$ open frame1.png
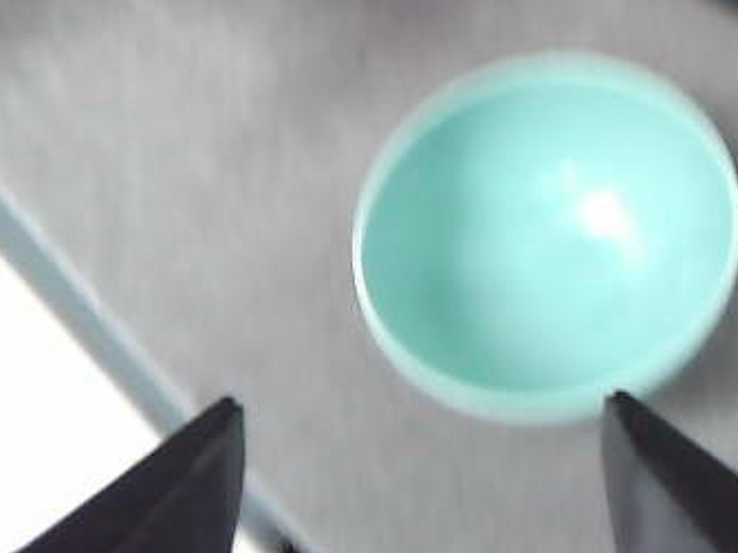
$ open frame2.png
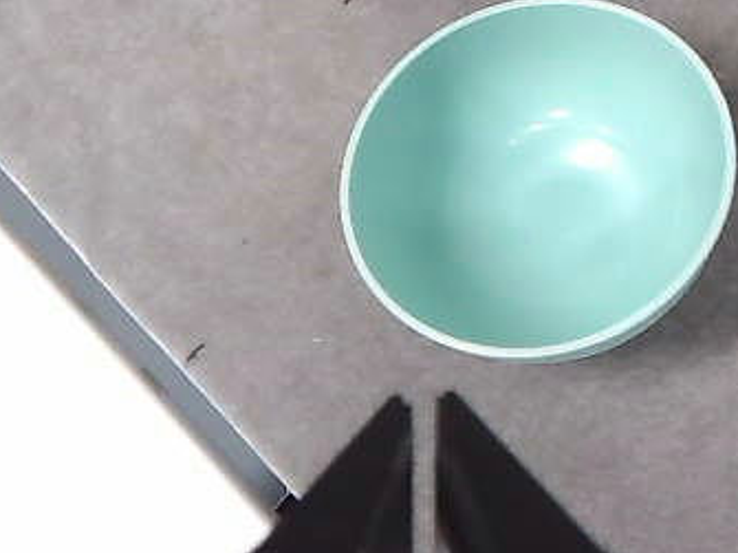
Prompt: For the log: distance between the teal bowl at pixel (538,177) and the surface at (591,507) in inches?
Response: Measured point to point, the teal bowl at pixel (538,177) and the surface at (591,507) are 4.4 inches apart.

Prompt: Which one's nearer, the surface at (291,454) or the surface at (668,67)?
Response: Looking at the surface at (291,454) and the surface at (668,67), the camera sits closer to the surface at (668,67).

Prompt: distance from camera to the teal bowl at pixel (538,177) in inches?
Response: From the lens, the teal bowl at pixel (538,177) is about 13.6 inches away.

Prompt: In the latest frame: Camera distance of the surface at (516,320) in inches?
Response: The picture puts the surface at (516,320) at a depth of 12.8 inches.

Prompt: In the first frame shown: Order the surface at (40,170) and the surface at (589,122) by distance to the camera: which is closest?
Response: Comparing the surface at (40,170) and the surface at (589,122), the smaller distance from the camera belongs to the surface at (589,122).

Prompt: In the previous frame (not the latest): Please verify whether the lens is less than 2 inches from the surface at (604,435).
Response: no

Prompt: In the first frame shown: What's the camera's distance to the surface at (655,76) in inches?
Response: From the lens, the surface at (655,76) is about 14.5 inches away.

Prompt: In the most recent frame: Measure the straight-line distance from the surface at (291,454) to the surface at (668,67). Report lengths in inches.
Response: The 3D distance between the surface at (291,454) and the surface at (668,67) comes to 7.0 inches.

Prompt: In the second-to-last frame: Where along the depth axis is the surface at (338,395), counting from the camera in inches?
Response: The surface at (338,395) sits 14.3 inches from the camera.

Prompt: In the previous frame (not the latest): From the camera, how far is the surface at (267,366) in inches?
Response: The camera depth at the surface at (267,366) is 14.8 inches.

